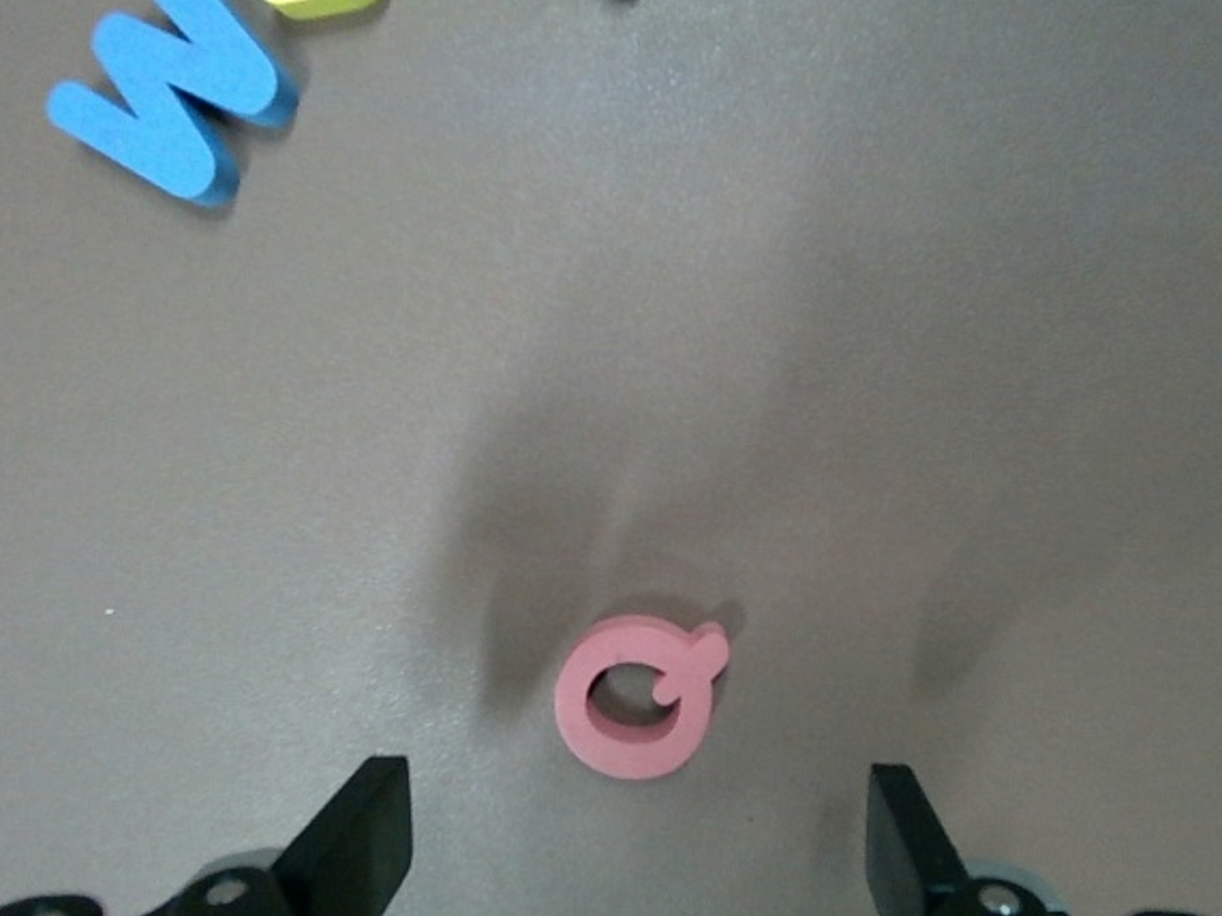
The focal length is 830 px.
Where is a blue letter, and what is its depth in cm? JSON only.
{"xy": [217, 67], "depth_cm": 14.9}
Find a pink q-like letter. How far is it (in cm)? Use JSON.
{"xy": [688, 658], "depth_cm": 16.6}
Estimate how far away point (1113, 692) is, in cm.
17.4
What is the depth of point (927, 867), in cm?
11.7
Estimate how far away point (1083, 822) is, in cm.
17.8
